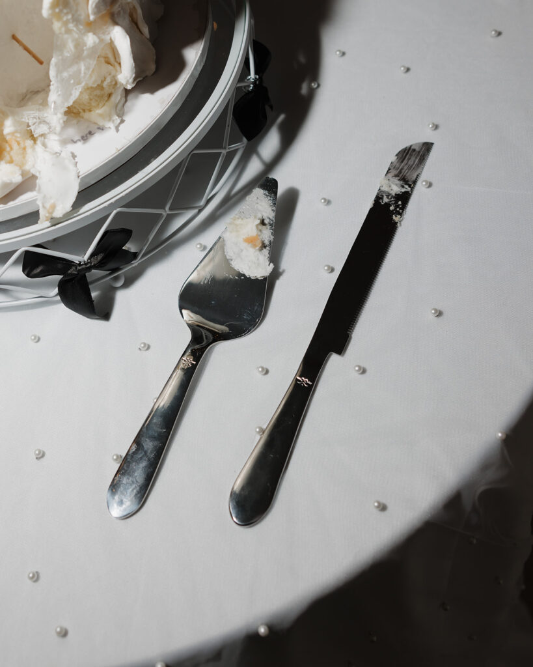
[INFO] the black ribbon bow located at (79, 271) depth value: 0.553 meters
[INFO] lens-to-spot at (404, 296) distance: 0.568 meters
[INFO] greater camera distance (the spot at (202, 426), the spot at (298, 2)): the spot at (298, 2)
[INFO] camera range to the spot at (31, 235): 0.524 meters
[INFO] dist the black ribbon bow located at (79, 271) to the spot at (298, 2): 0.341 meters
